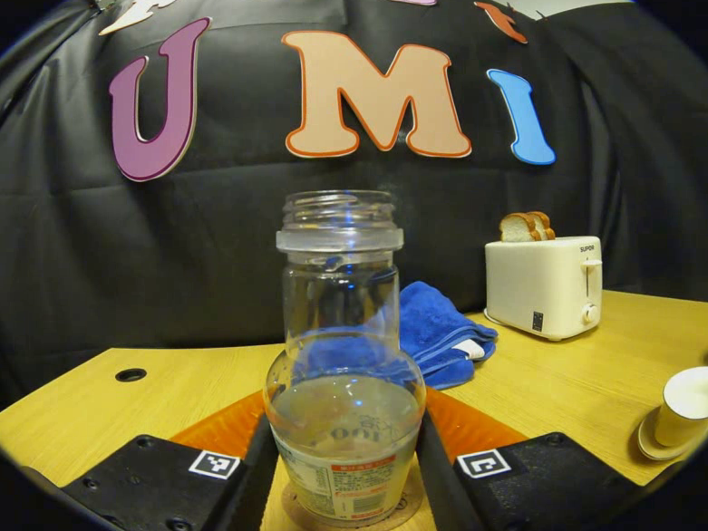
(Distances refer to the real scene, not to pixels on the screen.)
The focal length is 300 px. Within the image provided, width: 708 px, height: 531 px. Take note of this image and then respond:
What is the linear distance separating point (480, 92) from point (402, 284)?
1.584 feet

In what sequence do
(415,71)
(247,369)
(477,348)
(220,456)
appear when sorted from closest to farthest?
(220,456) < (477,348) < (247,369) < (415,71)

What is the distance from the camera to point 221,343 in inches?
17.27

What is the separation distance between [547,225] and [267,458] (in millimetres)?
490

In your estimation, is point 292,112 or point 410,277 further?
point 410,277

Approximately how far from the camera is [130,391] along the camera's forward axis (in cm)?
26.0

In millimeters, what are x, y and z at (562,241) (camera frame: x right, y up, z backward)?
(283, 35, -319)

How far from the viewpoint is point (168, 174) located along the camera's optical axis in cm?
37.4

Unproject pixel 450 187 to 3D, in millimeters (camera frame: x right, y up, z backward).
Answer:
(171, 155, -472)

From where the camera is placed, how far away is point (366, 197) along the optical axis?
85 millimetres

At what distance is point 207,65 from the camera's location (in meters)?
0.344

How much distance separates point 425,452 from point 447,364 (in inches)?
8.73

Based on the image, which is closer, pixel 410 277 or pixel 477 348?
pixel 477 348

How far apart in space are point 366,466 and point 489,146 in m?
0.591

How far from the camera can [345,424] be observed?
7.9 centimetres

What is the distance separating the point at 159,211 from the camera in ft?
1.255

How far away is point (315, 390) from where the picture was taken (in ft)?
0.278

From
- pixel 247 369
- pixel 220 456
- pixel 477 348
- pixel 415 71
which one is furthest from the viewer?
pixel 415 71

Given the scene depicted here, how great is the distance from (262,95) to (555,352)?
61.7 cm

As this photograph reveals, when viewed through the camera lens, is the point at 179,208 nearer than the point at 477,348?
No

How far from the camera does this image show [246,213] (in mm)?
408

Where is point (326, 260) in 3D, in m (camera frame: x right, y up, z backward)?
(-0.008, 0.002, -0.080)

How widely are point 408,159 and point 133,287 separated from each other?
529mm
